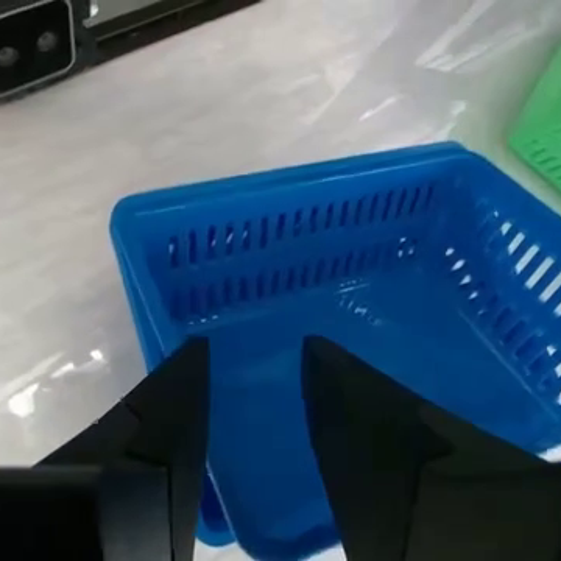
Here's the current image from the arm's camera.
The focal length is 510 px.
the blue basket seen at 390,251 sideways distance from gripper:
0.060 m right.
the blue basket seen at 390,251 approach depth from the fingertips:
0.109 m.
